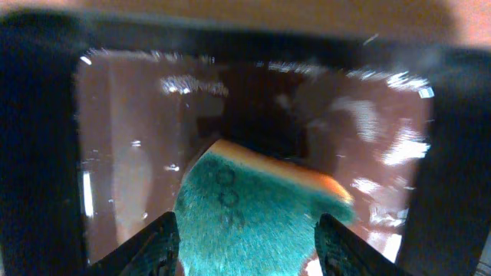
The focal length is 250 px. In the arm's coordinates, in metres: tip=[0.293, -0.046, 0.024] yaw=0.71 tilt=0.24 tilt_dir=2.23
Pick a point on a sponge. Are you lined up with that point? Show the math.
Sponge: at (253, 202)
Spot straight below the gripper: (244, 223)
Offset right in the image ~ 0.004 m
Offset up in the image ~ 0.009 m
Image right, in the arm's axes = (cos(yaw), sin(yaw)) = (cos(0.71), sin(0.71)) = (0.758, 0.652)
Image up, in the arm's axes = (-sin(yaw), cos(yaw)) = (-0.652, 0.758)
Move = offset right * image right + offset up * image up = 0.004 * (0.758, 0.652) + 0.009 * (-0.652, 0.758) = (-0.003, 0.009) m
Goal = tip + move = (0.293, -0.046) + (-0.003, 0.009) = (0.290, -0.037) m
Distance to move = sqrt((-0.003)**2 + 0.009**2) = 0.009 m
Lined up (within 0.02 m)? 0.009 < 0.02, so yes
